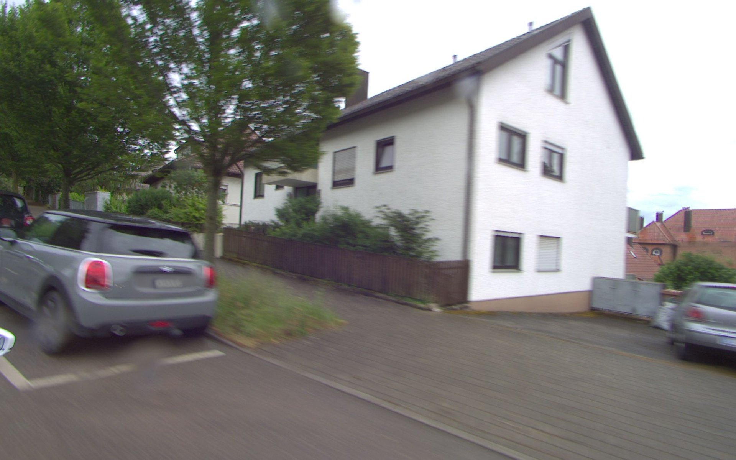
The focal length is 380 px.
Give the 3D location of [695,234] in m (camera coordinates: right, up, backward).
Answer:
(47.05, 0.80, -54.55)

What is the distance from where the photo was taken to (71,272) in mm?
3701

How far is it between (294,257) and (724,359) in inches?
390

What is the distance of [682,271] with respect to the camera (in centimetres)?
2201

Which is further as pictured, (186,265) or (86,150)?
(86,150)

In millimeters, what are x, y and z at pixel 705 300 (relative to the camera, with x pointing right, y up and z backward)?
(6044, -1049, -6807)

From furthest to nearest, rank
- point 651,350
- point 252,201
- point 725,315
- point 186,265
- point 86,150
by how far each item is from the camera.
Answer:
1. point 252,201
2. point 86,150
3. point 651,350
4. point 725,315
5. point 186,265

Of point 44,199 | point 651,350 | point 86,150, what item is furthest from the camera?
point 44,199

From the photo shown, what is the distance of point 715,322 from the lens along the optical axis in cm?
645

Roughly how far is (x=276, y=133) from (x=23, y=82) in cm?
761

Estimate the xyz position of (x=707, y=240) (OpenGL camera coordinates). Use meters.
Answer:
(47.06, 0.04, -52.70)

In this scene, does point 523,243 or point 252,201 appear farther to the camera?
point 252,201

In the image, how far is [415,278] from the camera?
27.9 ft

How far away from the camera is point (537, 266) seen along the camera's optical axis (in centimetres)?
1100

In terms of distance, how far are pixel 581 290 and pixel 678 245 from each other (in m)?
54.1

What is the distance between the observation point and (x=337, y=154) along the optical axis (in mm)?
13955

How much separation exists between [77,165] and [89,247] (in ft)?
30.3

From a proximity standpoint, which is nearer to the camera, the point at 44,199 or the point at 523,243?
the point at 523,243

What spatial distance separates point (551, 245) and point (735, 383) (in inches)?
251

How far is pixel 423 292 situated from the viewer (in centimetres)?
927

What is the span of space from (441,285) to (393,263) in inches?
46.4

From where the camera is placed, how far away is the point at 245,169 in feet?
69.4

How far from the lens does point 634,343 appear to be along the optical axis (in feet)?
27.6
